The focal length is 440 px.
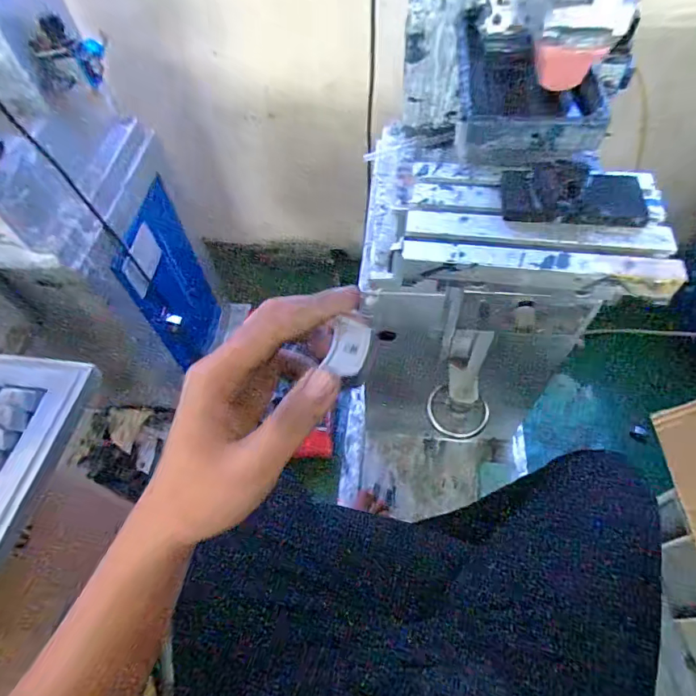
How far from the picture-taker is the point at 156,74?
1.054 metres

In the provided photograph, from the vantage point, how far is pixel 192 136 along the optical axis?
3.869 ft

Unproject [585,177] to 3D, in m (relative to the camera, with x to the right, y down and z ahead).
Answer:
(0.188, -0.135, 0.349)

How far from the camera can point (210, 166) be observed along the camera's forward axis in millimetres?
1257

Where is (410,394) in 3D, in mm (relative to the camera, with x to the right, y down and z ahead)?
(143, 106, 1001)

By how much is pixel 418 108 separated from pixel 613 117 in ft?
1.602

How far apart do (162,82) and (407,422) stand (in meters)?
1.006

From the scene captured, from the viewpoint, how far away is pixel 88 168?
696mm

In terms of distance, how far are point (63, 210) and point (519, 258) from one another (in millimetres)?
655

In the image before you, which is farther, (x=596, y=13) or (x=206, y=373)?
(x=596, y=13)

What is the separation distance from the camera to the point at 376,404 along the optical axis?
1.008m

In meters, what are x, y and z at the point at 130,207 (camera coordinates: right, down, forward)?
(-0.381, -0.247, 0.773)

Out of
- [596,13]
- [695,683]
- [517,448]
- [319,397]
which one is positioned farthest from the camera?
[517,448]

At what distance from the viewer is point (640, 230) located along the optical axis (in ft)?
1.101

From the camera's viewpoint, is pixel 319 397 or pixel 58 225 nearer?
pixel 319 397

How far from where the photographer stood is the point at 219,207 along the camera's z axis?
1326 mm

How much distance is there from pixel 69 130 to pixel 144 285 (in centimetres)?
26.4

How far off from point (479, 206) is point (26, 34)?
0.684 m

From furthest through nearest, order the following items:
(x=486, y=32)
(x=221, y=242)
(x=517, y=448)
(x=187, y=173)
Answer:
(x=221, y=242), (x=187, y=173), (x=517, y=448), (x=486, y=32)

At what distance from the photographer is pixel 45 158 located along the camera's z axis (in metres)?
0.625

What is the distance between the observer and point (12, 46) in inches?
23.48

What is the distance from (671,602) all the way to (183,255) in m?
1.064

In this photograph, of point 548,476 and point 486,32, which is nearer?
point 486,32
